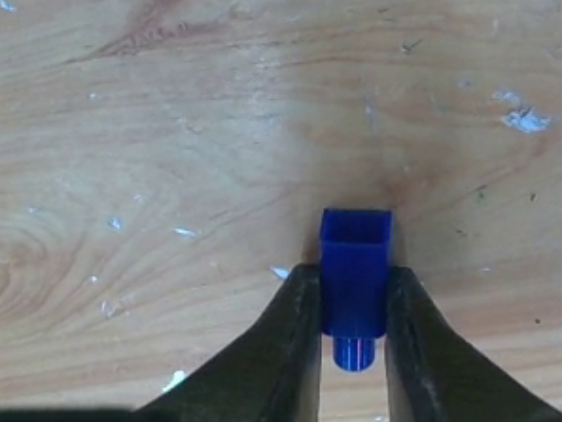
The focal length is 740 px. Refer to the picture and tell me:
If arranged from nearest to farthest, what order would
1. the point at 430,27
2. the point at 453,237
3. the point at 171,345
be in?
1. the point at 430,27
2. the point at 453,237
3. the point at 171,345

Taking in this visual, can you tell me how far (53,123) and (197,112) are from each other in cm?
2.8

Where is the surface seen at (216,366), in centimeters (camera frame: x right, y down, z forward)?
(-0.8, 2.0, 9.6)

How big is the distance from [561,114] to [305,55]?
1.80 inches

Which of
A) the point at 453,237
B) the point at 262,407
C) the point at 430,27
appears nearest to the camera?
the point at 262,407

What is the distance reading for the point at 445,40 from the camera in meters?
0.12

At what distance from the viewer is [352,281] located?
0.14 metres

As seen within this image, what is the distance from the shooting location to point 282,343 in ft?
0.34

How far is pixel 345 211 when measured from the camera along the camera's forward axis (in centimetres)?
14.1

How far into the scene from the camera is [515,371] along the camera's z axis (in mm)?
158

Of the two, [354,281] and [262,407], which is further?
[354,281]

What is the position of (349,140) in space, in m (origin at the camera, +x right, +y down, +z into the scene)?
(0.013, -0.013, 0.134)

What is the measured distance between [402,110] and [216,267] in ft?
0.17

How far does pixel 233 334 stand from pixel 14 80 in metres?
0.07

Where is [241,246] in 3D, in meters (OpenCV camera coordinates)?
(-0.008, 0.007, 0.151)

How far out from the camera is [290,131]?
135 millimetres

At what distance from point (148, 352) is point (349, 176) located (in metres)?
0.07

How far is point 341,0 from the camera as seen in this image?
0.12 meters

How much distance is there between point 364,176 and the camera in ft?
0.45

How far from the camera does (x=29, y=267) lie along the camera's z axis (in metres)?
0.16

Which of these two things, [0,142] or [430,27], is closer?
[430,27]

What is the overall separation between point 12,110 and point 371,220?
70 millimetres

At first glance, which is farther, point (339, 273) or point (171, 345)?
point (171, 345)
